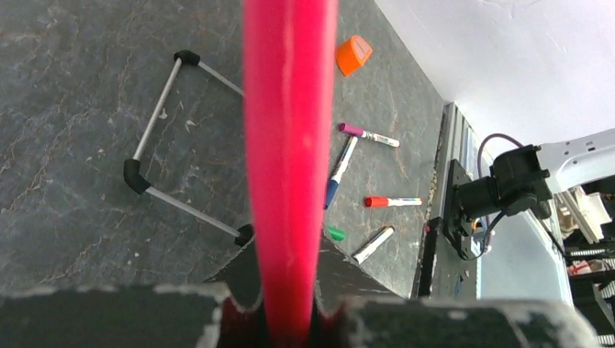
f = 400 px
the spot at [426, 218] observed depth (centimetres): 61.4
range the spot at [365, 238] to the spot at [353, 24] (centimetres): 38.8
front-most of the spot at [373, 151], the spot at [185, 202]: spot at [185, 202]
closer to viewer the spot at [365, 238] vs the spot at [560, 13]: spot at [365, 238]
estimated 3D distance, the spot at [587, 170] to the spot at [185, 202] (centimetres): 55.7
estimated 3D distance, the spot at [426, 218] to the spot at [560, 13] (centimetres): 48.3
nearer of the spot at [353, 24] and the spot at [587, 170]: spot at [587, 170]
